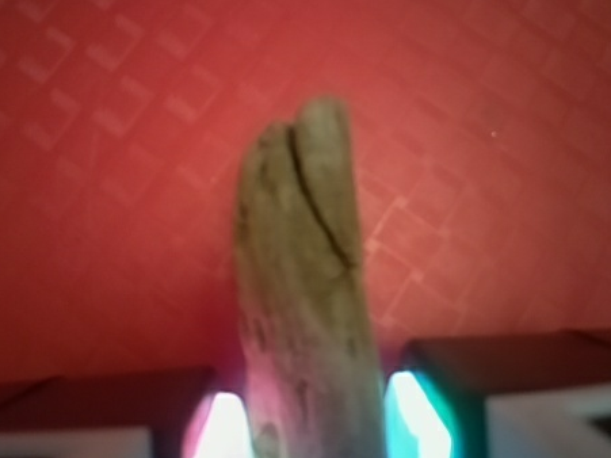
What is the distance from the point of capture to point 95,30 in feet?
0.24

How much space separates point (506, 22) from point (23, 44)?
85 mm

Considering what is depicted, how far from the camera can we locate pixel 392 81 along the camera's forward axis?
0.08m

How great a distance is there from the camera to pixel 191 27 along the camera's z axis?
0.249 ft

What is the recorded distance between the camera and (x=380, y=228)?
7.3cm

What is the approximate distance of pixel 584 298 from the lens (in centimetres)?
7.4

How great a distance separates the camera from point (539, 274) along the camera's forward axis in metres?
0.07

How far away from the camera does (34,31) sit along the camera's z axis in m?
0.07

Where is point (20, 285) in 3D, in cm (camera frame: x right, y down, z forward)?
(-4.4, 0.9, 6.8)

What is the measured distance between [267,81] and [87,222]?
0.121 feet

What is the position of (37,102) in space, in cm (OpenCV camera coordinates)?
(-4.4, -2.1, 7.2)

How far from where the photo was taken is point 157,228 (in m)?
0.07

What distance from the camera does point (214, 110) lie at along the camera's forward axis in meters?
0.07

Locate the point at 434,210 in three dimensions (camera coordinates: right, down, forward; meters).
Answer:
(0.021, -0.003, 0.074)

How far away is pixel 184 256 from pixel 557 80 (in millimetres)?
73

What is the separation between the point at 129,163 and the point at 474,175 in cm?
5.7

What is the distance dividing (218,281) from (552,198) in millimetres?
59

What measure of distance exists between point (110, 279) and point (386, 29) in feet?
0.21
